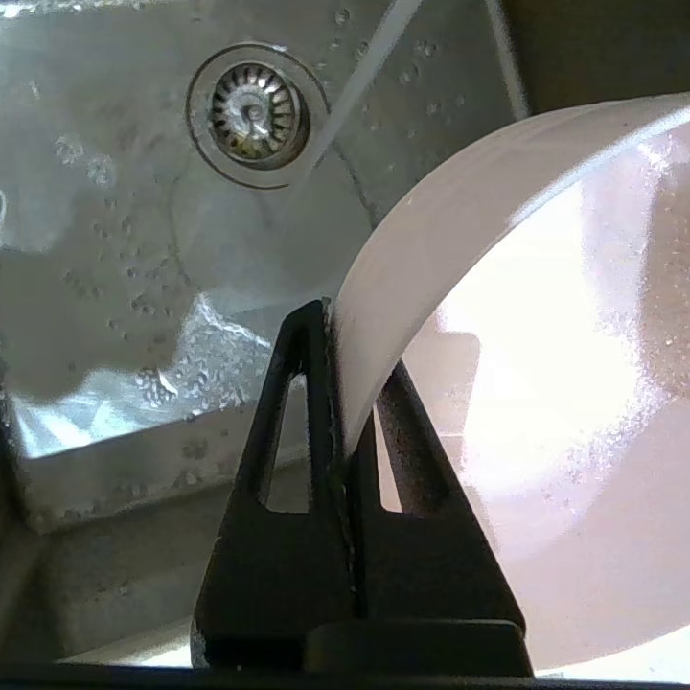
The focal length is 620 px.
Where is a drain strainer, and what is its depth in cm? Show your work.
Pixel: (259, 108)
Opposite edges: (218, 171), (284, 53)
Size in pixels = √((284 - 218)² + (171 - 53)²) = 135 px
Physical size ≈ 11.4 cm
Distance from the camera = focal length × physical size / size in pixels = 620 × 11.4 / 135 = 52.4 cm
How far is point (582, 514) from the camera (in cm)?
18.7
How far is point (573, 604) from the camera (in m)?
0.171
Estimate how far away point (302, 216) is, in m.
0.503
